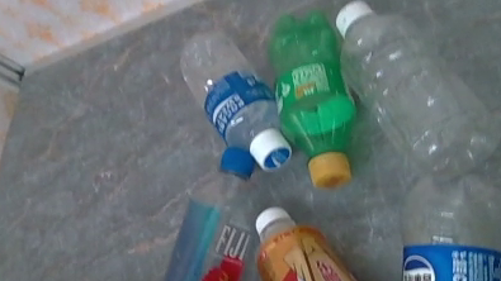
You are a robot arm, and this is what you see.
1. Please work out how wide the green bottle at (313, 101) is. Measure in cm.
To grasp the green bottle at (313, 101), the gripper must open about 5.7 centimetres.
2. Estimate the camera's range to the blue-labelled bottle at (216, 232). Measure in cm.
The depth of the blue-labelled bottle at (216, 232) is 44.0 centimetres.
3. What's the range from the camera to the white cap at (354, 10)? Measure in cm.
In this image, the depth of the white cap at (354, 10) is roughly 40.6 centimetres.
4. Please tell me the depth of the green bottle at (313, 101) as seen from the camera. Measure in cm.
The green bottle at (313, 101) is at a depth of 38.9 centimetres.
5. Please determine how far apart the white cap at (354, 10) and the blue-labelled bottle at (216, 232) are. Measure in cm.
A string stretched from the white cap at (354, 10) to the blue-labelled bottle at (216, 232) would measure 22.0 centimetres.
